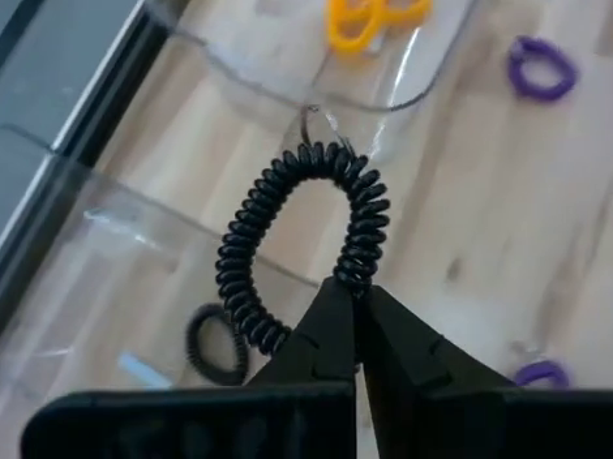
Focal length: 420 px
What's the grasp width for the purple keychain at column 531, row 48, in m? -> About 0.055m.
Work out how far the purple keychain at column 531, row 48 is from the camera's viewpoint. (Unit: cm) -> It's 34.5cm away.
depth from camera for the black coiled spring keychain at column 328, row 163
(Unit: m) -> 0.115m from the camera.
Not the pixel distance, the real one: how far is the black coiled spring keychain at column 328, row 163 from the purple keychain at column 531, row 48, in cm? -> Close to 31.5cm.
